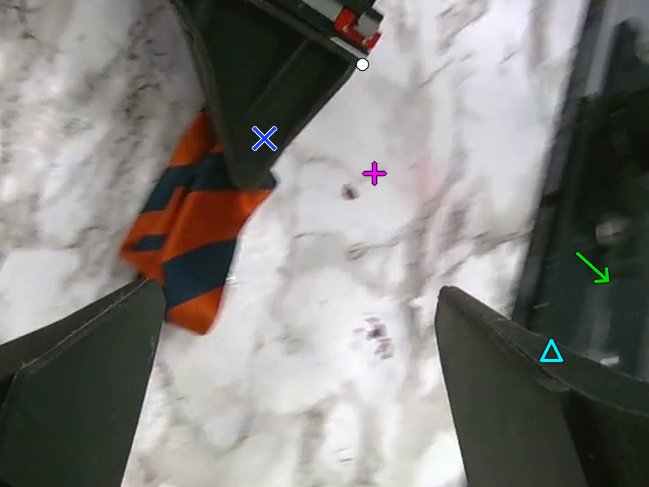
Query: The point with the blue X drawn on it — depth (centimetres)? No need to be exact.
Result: 23 centimetres.
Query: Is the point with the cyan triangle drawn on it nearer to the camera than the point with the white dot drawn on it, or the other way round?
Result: The point with the cyan triangle drawn on it.
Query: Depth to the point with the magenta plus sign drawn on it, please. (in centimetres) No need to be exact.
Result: 31 centimetres.
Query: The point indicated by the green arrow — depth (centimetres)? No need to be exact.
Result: 41 centimetres.
